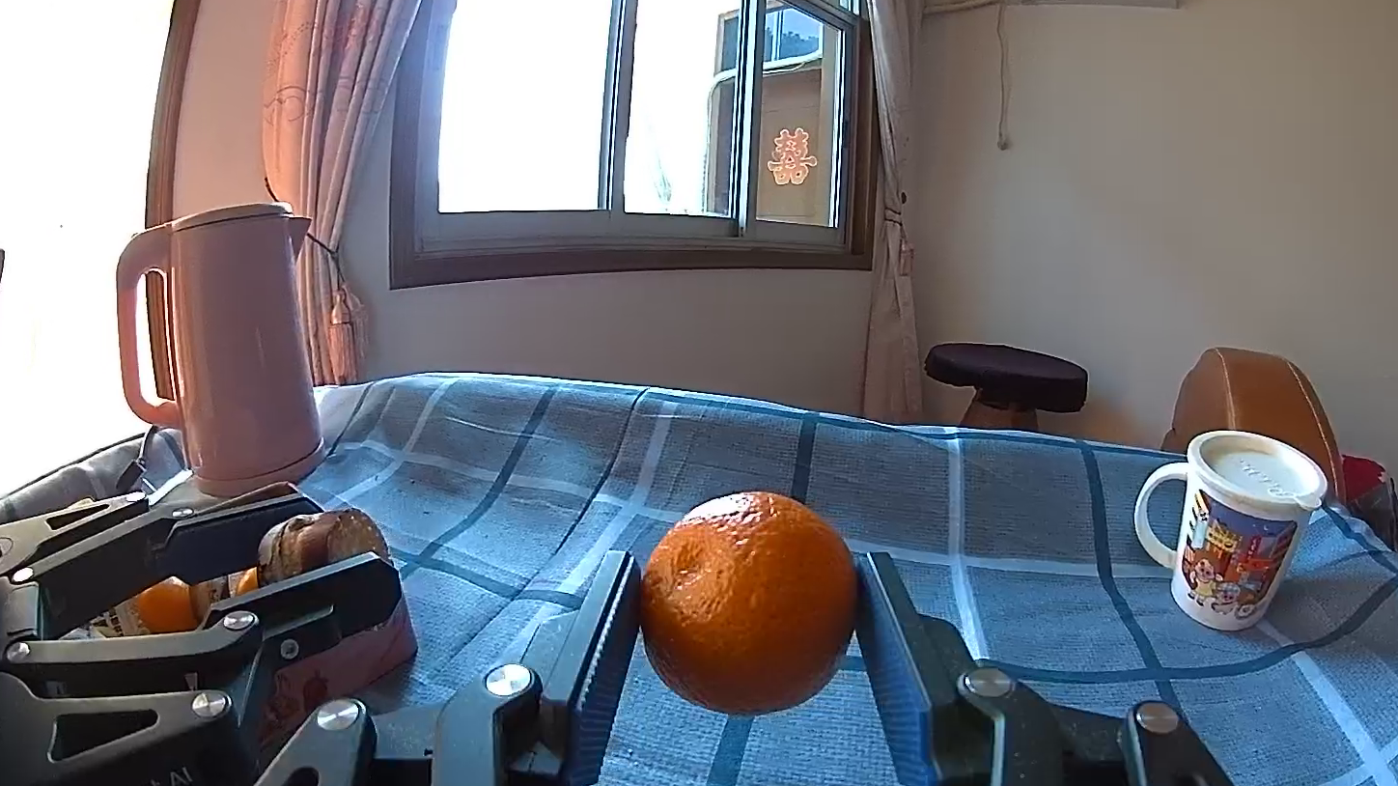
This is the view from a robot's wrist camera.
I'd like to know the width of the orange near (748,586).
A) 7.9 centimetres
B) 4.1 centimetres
B)
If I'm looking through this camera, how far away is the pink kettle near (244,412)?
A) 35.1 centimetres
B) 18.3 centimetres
A)
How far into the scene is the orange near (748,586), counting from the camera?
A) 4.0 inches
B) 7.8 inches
A)
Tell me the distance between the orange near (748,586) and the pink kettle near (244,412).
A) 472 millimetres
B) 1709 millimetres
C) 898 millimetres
A)
